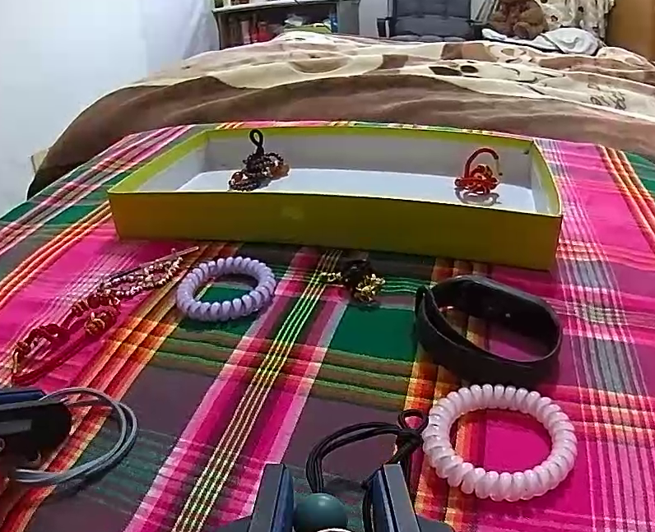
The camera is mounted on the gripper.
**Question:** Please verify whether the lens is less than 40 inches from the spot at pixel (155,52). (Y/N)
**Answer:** N

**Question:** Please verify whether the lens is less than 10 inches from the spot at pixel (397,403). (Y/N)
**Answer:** Y

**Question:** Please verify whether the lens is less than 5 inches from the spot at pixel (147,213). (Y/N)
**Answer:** N

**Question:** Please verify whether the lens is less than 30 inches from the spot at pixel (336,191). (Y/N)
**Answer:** Y

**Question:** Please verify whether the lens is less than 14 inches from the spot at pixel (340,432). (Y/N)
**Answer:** Y

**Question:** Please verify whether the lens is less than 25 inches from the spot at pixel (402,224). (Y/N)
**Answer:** Y

